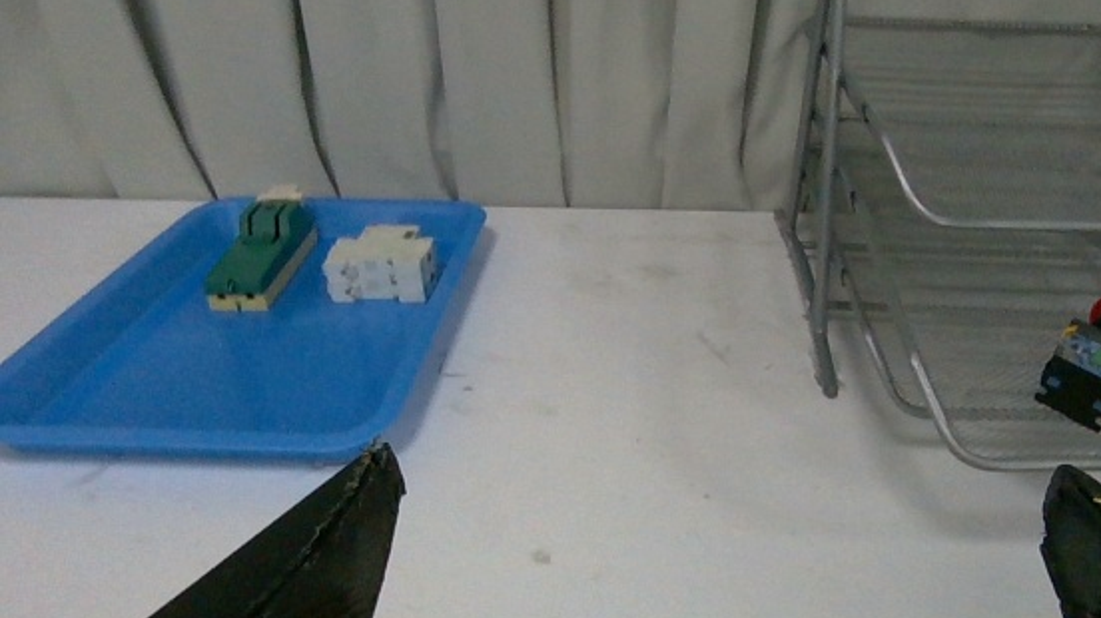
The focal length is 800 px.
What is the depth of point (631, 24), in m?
0.673
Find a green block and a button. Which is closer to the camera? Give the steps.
Green block: pixel (254, 256), depth ≈ 63.1 cm
Button: pixel (1100, 357), depth ≈ 37.4 cm
Compare the depths: 37.4 < 63.1
Closer to the camera: button
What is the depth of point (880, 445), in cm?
49.5
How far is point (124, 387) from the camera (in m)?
0.536
